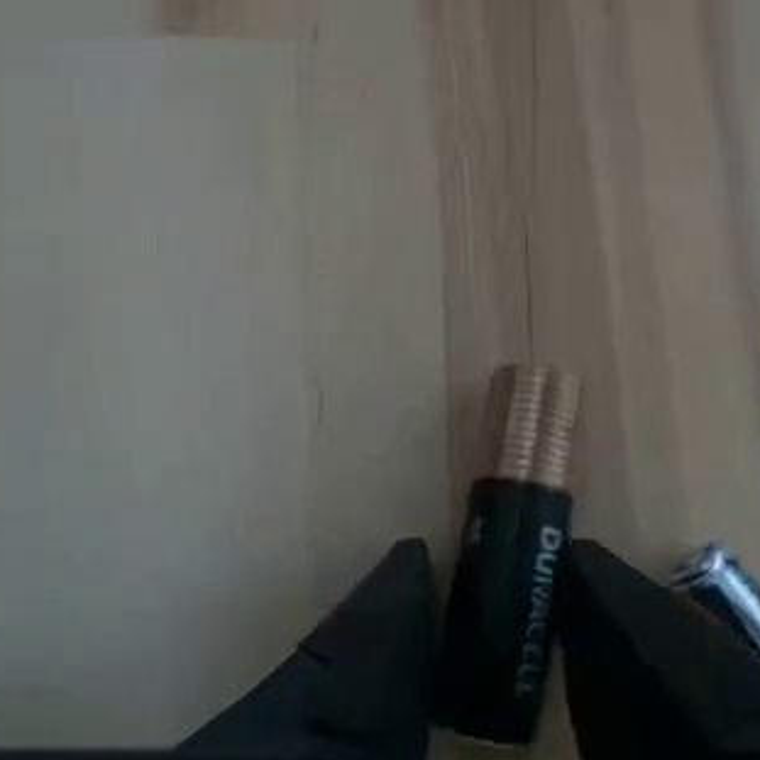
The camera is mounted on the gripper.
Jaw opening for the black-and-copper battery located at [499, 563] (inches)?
0.5
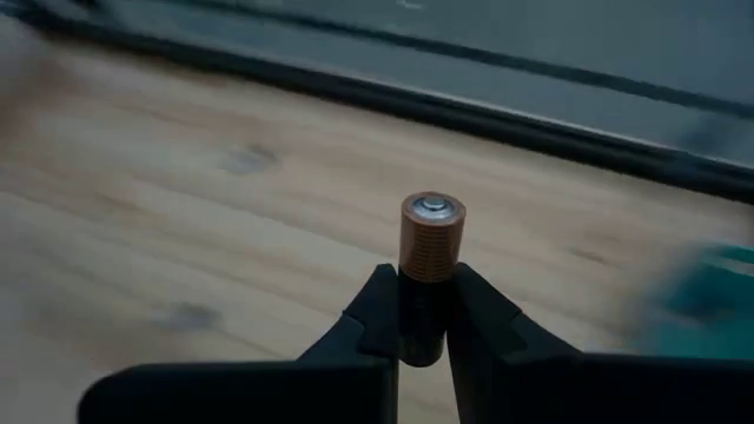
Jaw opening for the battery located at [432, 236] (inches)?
0.5
